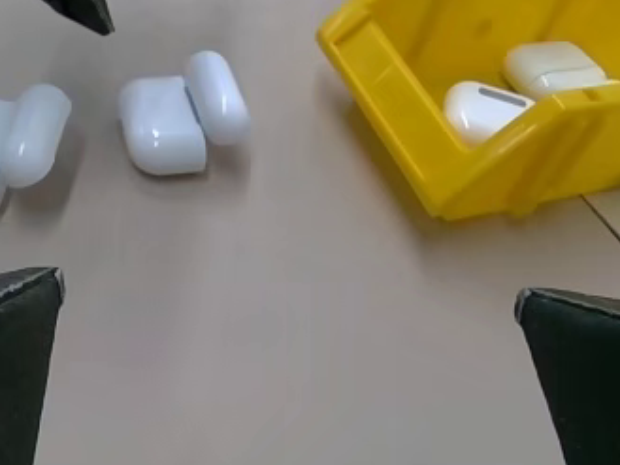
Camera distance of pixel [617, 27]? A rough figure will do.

The estimated depth of pixel [617, 27] from the camera is 39 centimeters.

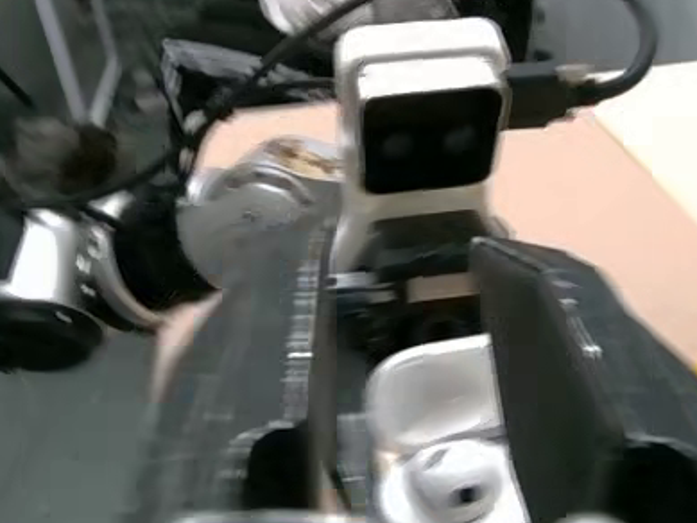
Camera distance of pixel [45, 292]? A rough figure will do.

The estimated depth of pixel [45, 292] from the camera is 32 centimeters.

